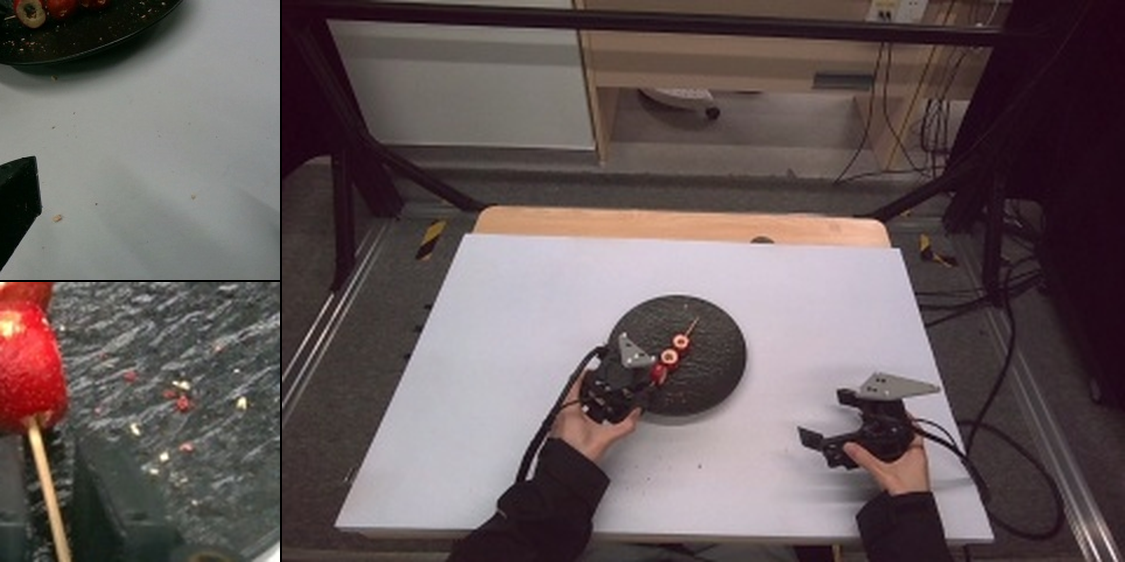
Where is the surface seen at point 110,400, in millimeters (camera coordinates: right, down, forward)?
(-8, -5, 134)

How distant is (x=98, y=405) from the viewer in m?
0.133

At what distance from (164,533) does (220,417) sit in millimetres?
62

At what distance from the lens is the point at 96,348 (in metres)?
0.141

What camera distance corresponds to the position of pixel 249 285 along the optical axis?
15.3 centimetres

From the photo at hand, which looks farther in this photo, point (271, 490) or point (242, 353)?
point (242, 353)

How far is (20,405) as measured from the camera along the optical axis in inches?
3.68

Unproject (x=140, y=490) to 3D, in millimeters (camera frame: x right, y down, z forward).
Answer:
(0, 10, 83)

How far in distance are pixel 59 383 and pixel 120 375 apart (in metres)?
0.043

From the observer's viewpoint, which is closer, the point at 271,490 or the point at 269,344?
the point at 271,490

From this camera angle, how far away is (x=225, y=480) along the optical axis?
124 mm

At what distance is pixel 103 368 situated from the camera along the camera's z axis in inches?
5.44

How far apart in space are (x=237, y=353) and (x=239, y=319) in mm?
11

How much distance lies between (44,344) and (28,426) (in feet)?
0.051

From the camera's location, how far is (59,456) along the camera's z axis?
124mm

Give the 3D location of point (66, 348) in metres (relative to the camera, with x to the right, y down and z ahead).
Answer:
(-0.019, -0.019, 0.139)

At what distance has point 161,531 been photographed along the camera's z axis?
0.249 feet

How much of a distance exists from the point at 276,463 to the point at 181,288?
55 mm

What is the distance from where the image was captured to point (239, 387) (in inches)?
5.44

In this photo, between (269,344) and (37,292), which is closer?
(37,292)
